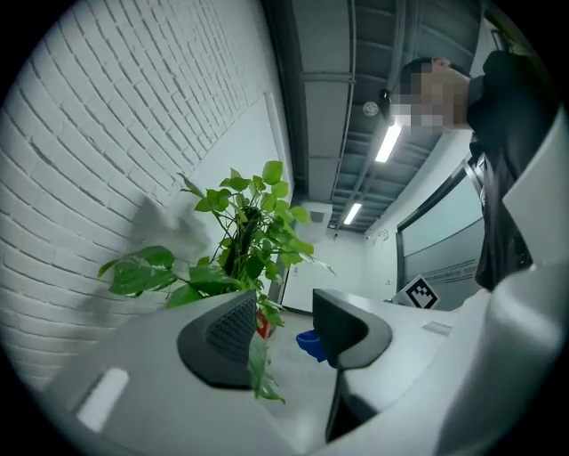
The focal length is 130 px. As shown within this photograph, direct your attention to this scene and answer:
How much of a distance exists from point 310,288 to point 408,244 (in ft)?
10.04

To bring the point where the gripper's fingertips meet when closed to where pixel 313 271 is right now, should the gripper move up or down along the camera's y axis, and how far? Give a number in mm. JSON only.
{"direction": "down", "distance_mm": 1479}

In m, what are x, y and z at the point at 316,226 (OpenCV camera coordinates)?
(1.010, 0.023, 3.971)

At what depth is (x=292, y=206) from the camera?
9.618 ft

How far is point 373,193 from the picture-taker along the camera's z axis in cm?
293.7

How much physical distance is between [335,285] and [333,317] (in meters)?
4.70

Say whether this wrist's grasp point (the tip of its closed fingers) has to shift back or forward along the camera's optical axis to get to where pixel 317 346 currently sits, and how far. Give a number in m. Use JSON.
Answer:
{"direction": "forward", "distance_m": 0.043}

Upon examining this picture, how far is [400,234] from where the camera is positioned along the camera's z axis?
102.96 inches

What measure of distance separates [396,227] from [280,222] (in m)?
3.54

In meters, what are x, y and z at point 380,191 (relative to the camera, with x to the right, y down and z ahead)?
(2.426, -0.845, 2.863)

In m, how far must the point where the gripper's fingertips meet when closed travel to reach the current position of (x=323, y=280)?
4.59

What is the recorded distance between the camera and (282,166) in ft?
1.86

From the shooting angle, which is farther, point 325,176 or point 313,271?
point 313,271

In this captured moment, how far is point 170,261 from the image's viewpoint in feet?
1.06

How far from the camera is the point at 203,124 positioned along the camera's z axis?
0.57m

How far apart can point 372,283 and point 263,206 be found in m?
4.15

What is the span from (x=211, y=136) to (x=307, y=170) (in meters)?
2.21

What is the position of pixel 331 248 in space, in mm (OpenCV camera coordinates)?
(1707, 825, 4610)

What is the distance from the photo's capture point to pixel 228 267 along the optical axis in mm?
525

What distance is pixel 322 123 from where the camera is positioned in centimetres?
154.4

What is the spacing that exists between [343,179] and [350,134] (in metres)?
1.14

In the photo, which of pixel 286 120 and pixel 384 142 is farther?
pixel 286 120

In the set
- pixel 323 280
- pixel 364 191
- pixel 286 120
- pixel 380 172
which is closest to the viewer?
pixel 286 120

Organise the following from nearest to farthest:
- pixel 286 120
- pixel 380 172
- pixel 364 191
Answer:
pixel 286 120 < pixel 380 172 < pixel 364 191

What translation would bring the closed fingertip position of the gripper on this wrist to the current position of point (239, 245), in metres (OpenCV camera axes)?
(-0.191, 0.028, 0.432)

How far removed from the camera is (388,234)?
3.06m

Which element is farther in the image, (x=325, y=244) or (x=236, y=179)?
(x=325, y=244)
